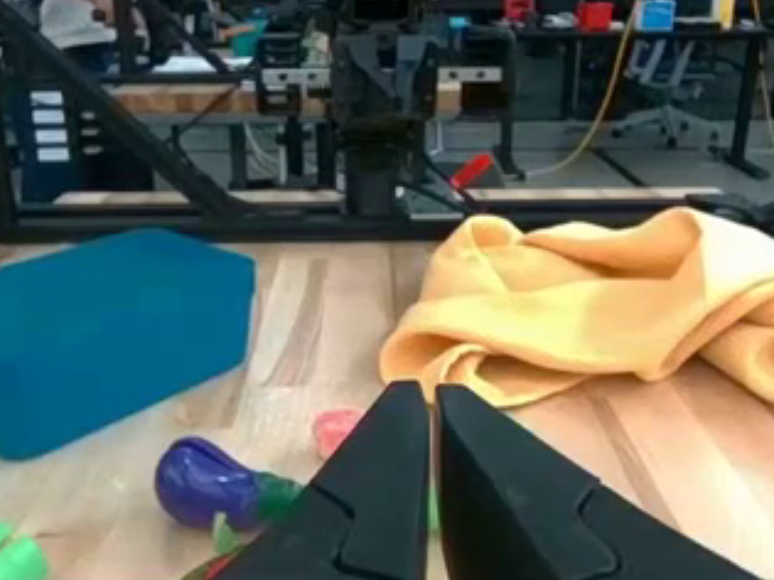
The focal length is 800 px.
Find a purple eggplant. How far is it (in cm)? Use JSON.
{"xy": [210, 482], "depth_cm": 35.9}
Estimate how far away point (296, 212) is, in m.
0.783
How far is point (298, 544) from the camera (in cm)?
6.3
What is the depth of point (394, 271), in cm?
67.9
